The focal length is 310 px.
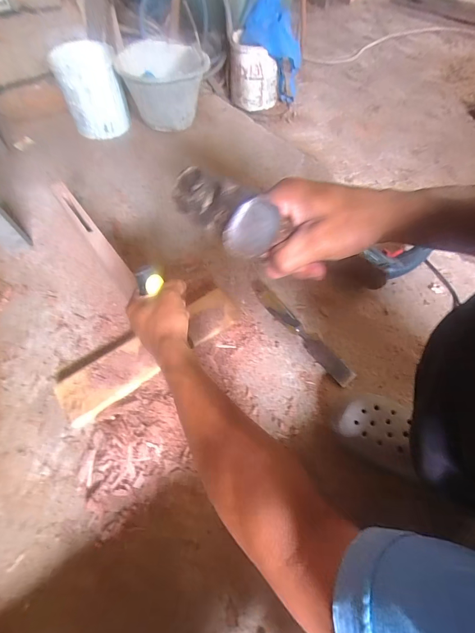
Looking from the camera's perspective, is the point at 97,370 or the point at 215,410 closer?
the point at 215,410

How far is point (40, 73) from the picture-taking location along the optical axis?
3.220ft

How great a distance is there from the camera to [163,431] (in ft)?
1.763

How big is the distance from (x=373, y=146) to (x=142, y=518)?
1.229m

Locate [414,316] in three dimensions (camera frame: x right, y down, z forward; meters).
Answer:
(0.380, 0.001, 0.676)

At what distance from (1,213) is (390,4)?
7.758 feet

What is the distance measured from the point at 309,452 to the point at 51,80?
4.329ft

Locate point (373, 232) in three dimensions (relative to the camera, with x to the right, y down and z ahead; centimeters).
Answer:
(10.4, -6.4, 23.9)

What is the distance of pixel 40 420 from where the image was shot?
22.07 inches

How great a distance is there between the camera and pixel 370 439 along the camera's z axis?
0.496 m

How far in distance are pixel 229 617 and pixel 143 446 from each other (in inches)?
10.23

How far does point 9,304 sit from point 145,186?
0.460 m

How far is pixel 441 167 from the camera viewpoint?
101.8cm

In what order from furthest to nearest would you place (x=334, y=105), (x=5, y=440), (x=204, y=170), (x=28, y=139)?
(x=334, y=105)
(x=28, y=139)
(x=204, y=170)
(x=5, y=440)

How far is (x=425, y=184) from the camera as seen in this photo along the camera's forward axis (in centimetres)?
99.0

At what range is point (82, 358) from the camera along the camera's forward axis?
62.0cm

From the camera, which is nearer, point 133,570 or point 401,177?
point 133,570

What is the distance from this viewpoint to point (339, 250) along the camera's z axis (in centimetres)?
23.7

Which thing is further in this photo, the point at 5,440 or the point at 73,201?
the point at 73,201

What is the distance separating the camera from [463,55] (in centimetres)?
145.8

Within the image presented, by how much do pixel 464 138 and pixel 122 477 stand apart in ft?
4.717

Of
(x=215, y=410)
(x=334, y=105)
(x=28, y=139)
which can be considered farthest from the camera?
(x=334, y=105)

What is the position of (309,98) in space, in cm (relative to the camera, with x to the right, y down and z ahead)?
(27.8, -84.8, 122.1)
